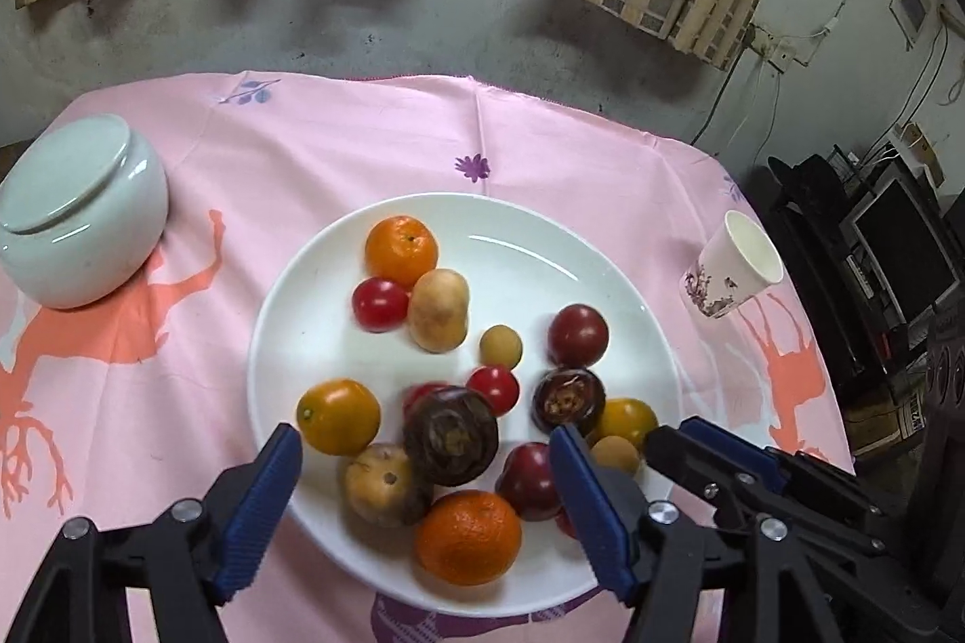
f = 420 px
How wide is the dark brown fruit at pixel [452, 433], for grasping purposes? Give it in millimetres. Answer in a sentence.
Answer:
The dark brown fruit at pixel [452, 433] is roughly 41 millimetres across.
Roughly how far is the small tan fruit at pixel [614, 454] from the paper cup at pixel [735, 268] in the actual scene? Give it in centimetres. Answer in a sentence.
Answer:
Measured point to point, the small tan fruit at pixel [614, 454] and the paper cup at pixel [735, 268] are 19.0 centimetres apart.
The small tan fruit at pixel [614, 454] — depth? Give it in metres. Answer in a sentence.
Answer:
Relative to the camera, the small tan fruit at pixel [614, 454] sits at a depth of 0.193 metres.
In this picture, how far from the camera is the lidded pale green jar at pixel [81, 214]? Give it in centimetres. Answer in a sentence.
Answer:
From where the picture was taken, the lidded pale green jar at pixel [81, 214] is about 17.3 centimetres away.
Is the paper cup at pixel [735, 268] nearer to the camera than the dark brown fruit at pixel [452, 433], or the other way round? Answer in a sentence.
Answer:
Of the paper cup at pixel [735, 268] and the dark brown fruit at pixel [452, 433], the one nearer the lens is the dark brown fruit.
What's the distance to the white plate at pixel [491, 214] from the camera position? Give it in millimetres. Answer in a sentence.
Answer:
Along the camera's viewing axis, the white plate at pixel [491, 214] is 284 millimetres out.
